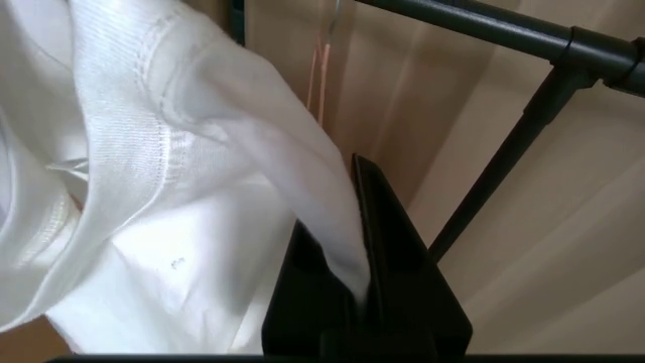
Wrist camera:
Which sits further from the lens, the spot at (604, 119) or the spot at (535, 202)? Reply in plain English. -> The spot at (535, 202) sits farther back.
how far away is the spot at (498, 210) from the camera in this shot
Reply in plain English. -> That's 0.565 meters.
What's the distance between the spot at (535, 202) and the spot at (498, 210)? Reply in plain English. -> approx 0.060 meters
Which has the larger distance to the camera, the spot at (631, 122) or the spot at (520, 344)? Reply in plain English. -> The spot at (520, 344) is the more distant one.
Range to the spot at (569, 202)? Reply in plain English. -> That's 0.497 meters.
